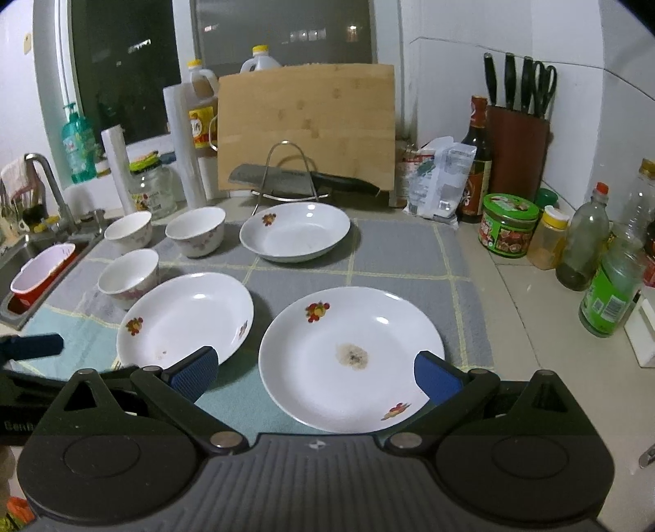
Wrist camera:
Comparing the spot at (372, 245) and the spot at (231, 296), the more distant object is the spot at (372, 245).
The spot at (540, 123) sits 37.4cm from the camera.
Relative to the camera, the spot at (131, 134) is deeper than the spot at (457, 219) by 20.8cm.
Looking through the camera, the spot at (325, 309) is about 35.1cm away.
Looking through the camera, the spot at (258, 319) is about 36.9cm away.
